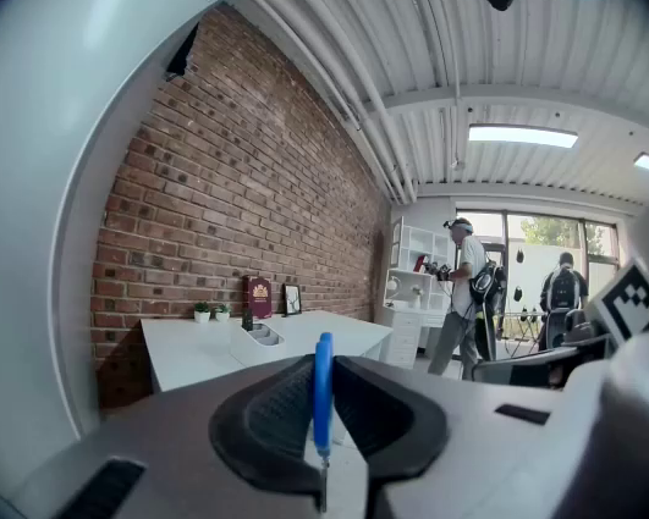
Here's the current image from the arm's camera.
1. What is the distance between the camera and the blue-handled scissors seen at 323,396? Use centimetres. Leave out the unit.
8.2
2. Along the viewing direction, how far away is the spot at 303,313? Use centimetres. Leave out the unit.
130.1
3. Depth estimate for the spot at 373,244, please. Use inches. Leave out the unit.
104.3
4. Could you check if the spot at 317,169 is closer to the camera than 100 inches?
Yes.
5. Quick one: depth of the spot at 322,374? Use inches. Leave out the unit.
3.6
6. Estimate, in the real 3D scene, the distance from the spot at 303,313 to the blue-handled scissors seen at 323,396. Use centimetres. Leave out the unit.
126.9
